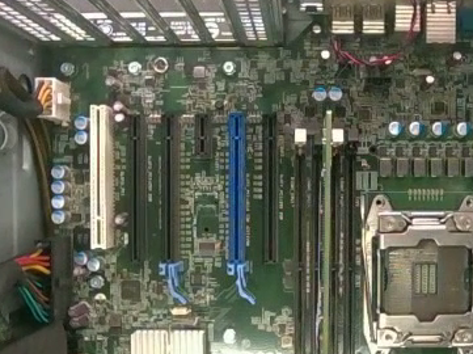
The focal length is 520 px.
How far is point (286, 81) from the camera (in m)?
0.319
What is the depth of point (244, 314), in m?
0.322
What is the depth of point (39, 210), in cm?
31.9
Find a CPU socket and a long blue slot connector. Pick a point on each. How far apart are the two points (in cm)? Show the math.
CPU socket: pixel (425, 257), depth ≈ 31.8 cm
Long blue slot connector: pixel (236, 266), depth ≈ 31.0 cm
Difference across the image ≈ 11.5 cm
Depth difference = 31.8 - 31.0 = 0.8 cm
Total distance = √(difference across the image² + depth difference²) = √(11.5² + 0.8²) = 11.5 cm
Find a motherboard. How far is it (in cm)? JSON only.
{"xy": [288, 216], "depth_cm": 32.0}
